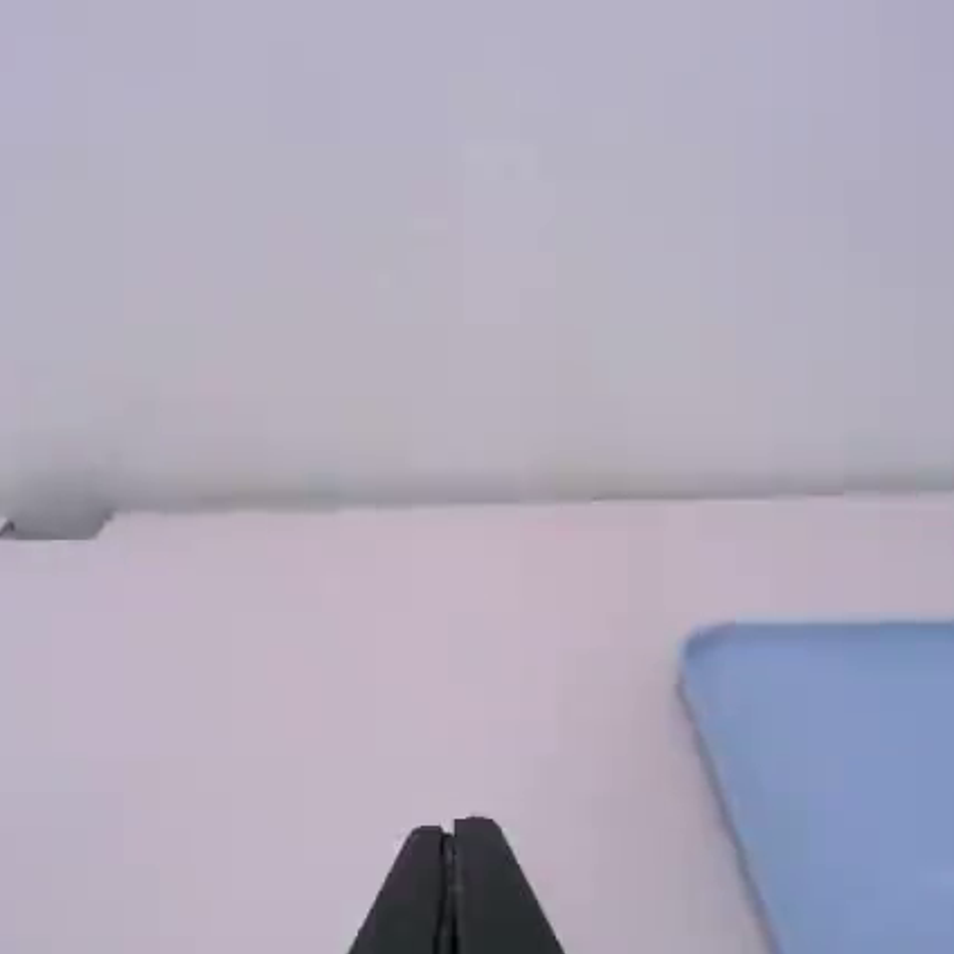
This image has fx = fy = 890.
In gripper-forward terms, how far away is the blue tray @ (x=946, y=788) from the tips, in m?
Approximately 0.208 meters.
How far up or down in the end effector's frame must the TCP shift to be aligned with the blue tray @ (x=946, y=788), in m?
Go 0.169 meters down.
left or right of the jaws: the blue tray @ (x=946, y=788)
Pretty sure it's right.
